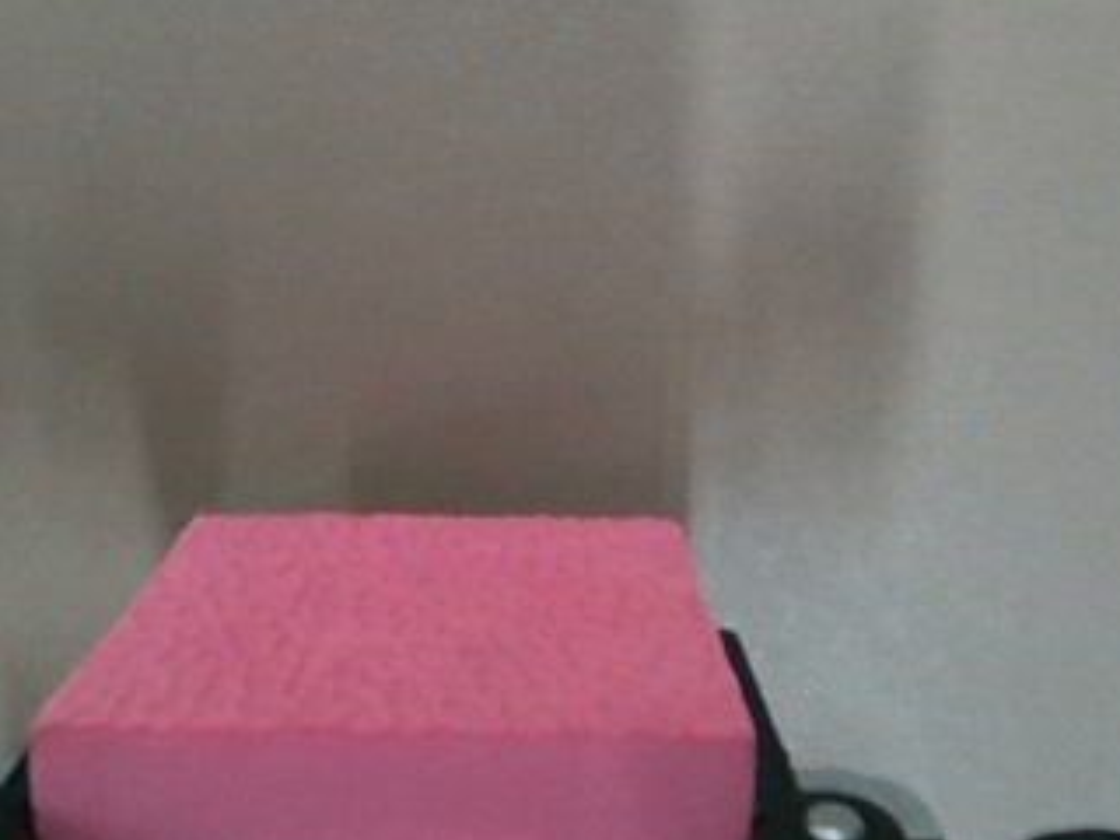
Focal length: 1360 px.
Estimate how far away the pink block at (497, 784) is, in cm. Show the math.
Actual span ≈ 5.9 cm
Edge pixels: (33, 784), (750, 784)
Span in the image = 750 - 33 = 717 px
Distance from the camera = focal length × actual span / span in the image = 1360 × 5.9 / 717 = 11.2 cm
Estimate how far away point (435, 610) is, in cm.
13.4
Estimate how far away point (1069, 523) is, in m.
0.176
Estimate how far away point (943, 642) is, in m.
0.179
